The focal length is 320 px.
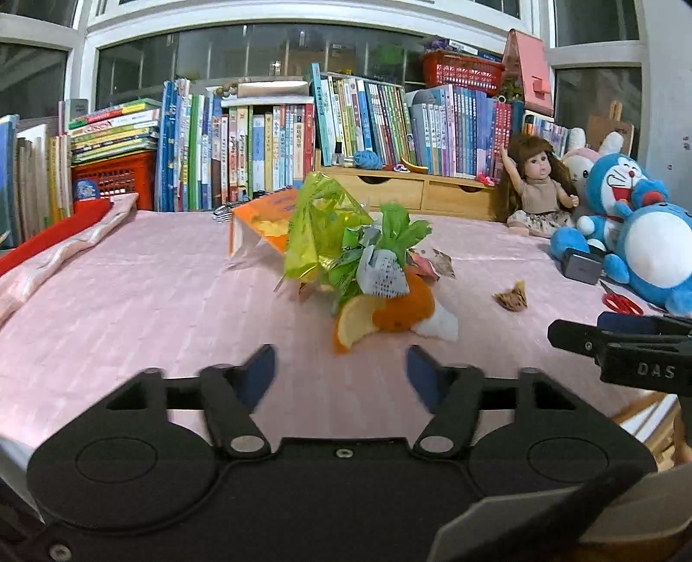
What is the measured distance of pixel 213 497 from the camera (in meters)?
0.042

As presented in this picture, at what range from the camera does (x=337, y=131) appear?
68.4 centimetres

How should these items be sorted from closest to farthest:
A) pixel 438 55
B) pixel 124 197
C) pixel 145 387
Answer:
pixel 145 387, pixel 124 197, pixel 438 55

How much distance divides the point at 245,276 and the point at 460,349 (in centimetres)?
24.2

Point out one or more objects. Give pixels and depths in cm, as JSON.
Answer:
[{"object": "scrap", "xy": [511, 295], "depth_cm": 33.3}, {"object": "table", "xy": [130, 303], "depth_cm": 28.4}]

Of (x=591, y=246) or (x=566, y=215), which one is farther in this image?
(x=566, y=215)

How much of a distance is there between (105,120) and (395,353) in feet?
2.461

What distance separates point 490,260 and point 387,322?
271 millimetres

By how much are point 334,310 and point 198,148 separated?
53.6 centimetres

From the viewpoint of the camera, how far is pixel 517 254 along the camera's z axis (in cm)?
50.1

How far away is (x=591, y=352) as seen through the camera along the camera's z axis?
14.4 centimetres

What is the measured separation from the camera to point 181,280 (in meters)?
0.339

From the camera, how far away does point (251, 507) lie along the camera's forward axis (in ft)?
0.137

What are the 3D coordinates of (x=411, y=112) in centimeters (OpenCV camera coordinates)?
(16.1, -38.1, 69.0)

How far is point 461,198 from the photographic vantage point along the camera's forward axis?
0.726 metres

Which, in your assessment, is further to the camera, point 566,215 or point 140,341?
point 566,215

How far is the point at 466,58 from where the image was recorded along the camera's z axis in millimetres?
626

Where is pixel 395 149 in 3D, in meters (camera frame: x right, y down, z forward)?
(0.124, -0.295, 0.725)
